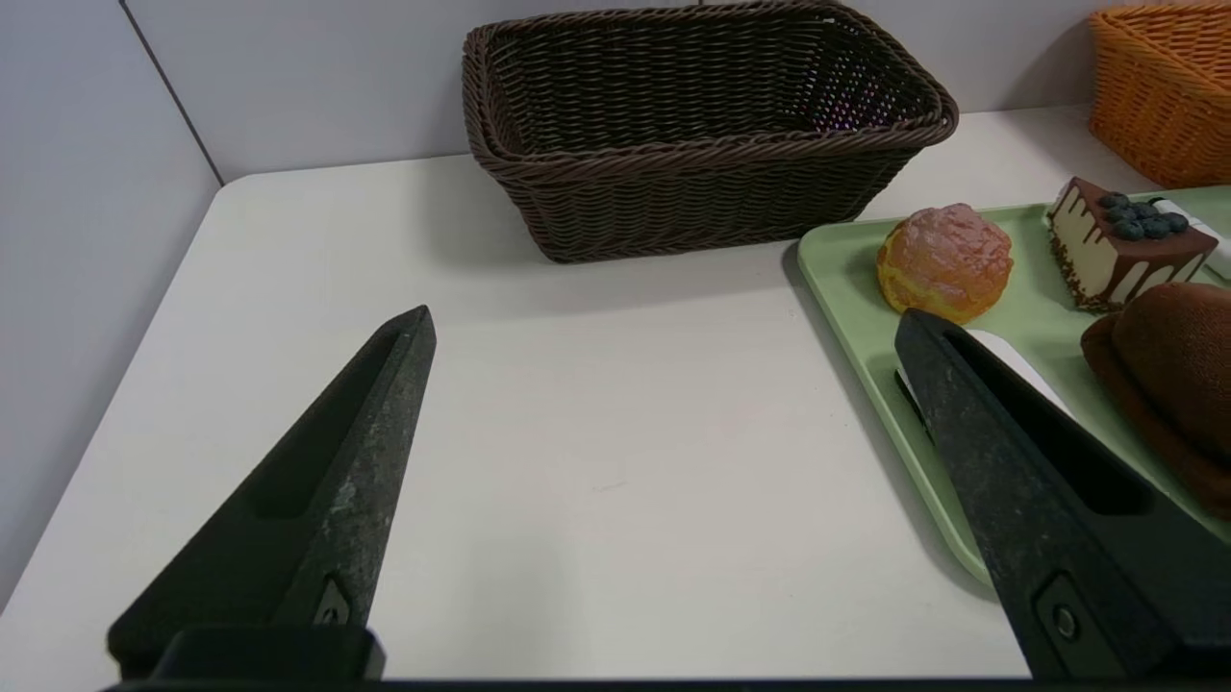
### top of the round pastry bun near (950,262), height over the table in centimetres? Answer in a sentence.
It reaches 6.1 cm.

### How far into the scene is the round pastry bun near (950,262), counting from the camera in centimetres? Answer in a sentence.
The depth is 34.9 cm.

